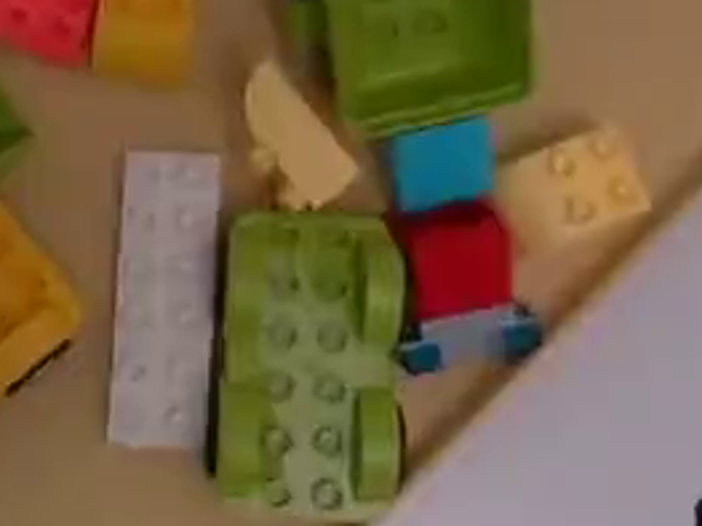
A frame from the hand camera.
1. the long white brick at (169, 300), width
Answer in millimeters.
33mm
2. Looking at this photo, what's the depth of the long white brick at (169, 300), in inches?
13.5in
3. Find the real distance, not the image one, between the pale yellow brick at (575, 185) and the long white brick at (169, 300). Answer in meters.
0.141m
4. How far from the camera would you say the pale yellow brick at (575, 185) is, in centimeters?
34.8cm
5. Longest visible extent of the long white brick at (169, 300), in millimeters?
97mm
